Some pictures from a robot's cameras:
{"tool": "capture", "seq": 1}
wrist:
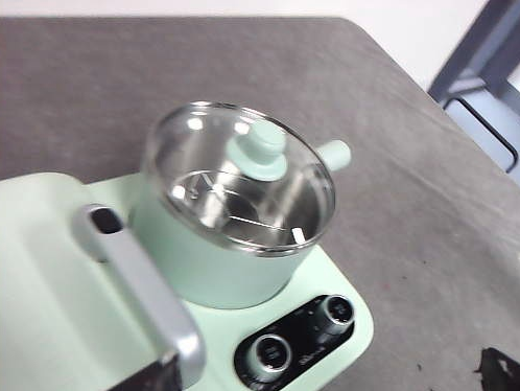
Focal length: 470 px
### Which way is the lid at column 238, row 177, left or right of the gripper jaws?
Left.

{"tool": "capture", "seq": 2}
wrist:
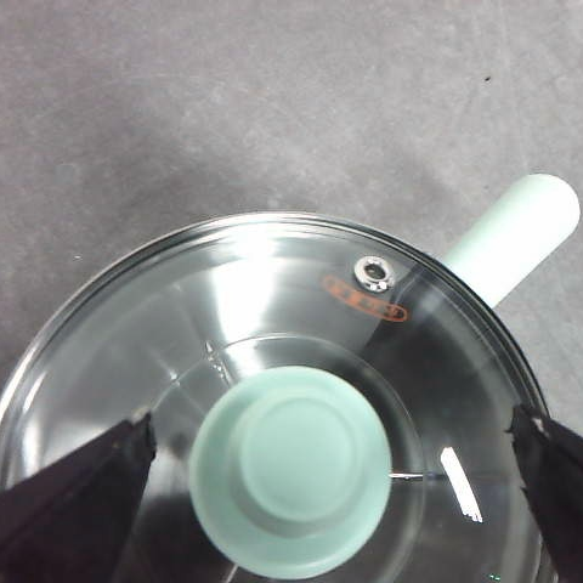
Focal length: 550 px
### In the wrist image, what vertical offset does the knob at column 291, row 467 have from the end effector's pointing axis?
Down by 0.009 metres.

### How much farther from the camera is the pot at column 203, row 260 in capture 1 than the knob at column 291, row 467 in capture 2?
0.229 metres.

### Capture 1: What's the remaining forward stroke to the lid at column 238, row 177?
About 0.278 metres.

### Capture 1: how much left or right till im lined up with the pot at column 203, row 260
Left by 0.096 metres.

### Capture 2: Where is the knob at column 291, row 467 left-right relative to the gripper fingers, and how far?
Left by 0.011 metres.

